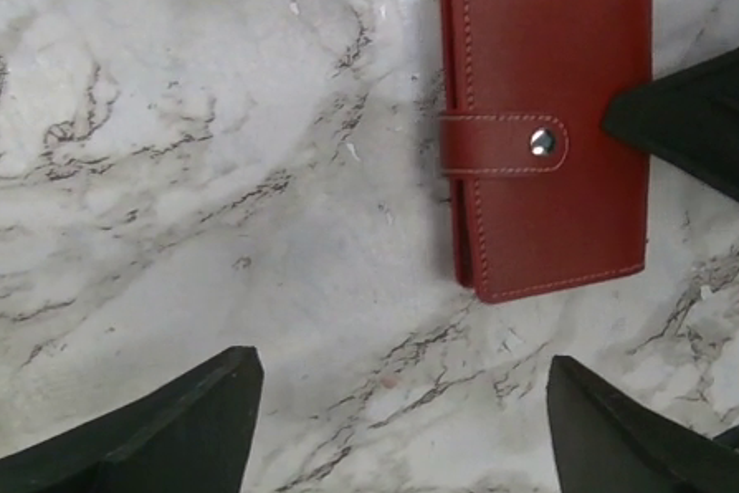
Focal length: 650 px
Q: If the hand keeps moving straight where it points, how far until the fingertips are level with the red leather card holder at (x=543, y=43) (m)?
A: Roughly 0.112 metres ahead of the tips.
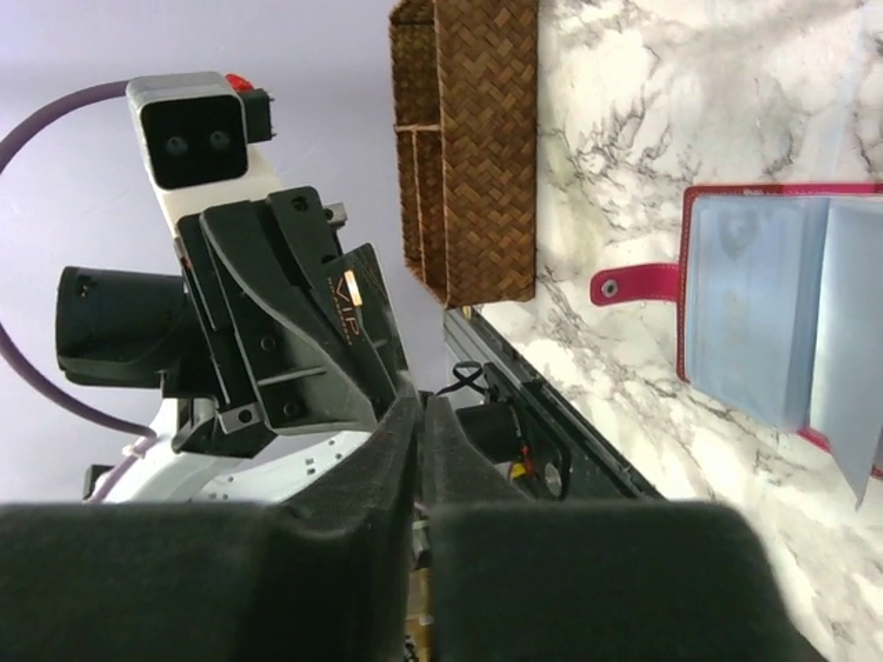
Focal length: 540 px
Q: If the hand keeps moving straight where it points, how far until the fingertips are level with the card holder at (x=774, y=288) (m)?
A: Roughly 0.073 metres ahead of the tips.
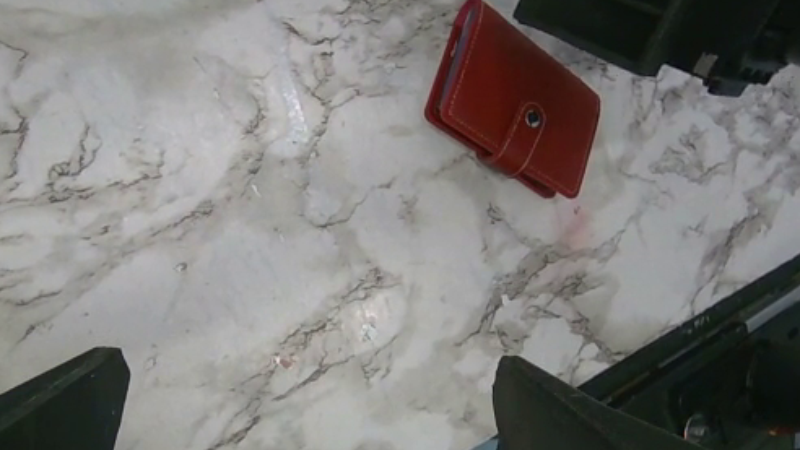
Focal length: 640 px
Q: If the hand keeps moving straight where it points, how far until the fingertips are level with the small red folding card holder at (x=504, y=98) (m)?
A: Roughly 0.220 metres ahead of the tips.
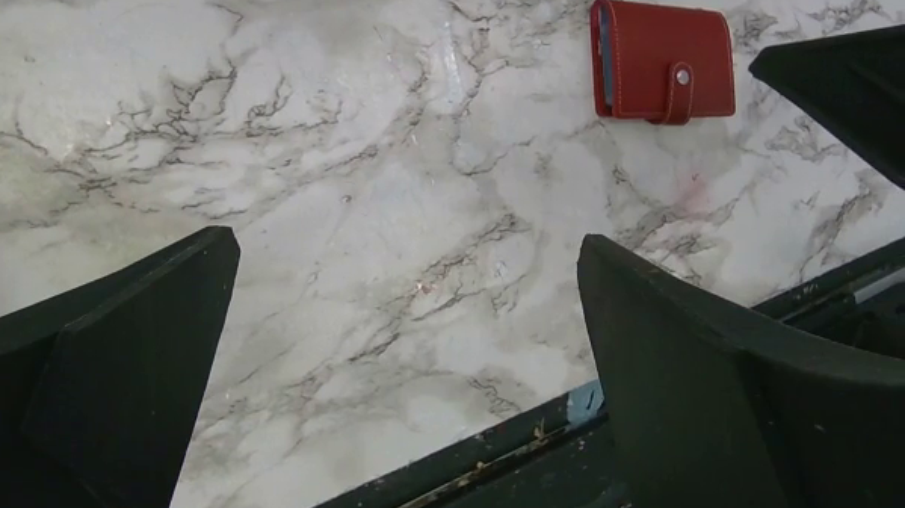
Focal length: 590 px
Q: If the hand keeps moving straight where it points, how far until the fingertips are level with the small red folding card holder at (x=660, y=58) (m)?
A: Roughly 0.219 metres ahead of the tips.
